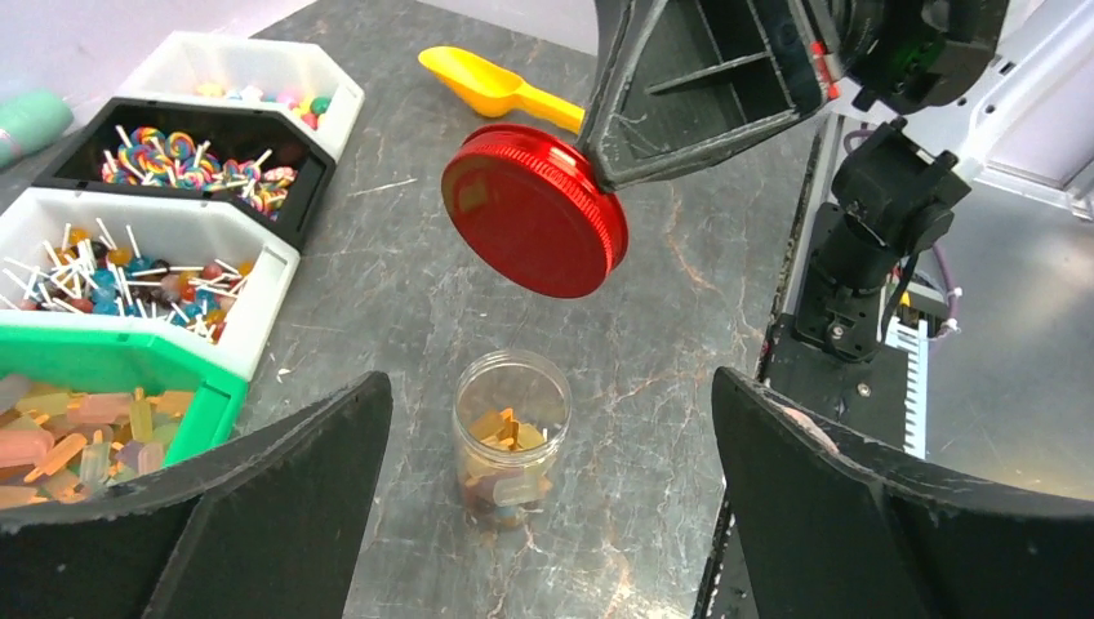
- the jar near (511, 412) width estimate: 54 mm
- closest to lens, the red lid near (541, 225) or the yellow scoop near (496, 90): The red lid
- required jaw opening for the red lid near (541, 225): 60 mm
